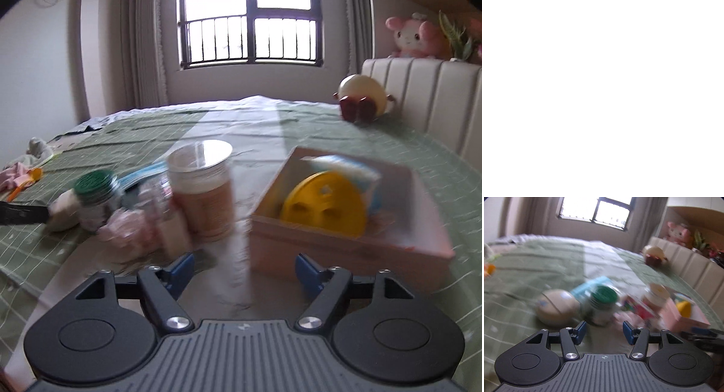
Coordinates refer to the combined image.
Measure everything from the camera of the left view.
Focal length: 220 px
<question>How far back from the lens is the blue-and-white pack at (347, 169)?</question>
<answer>21.4 cm</answer>
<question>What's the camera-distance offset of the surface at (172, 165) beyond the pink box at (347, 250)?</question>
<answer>6.0 cm</answer>
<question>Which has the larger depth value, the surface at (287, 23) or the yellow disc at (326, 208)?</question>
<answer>the surface at (287, 23)</answer>
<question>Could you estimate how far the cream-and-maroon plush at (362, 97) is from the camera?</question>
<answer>72.8 cm</answer>
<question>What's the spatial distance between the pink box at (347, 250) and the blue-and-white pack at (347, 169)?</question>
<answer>9.1 cm</answer>
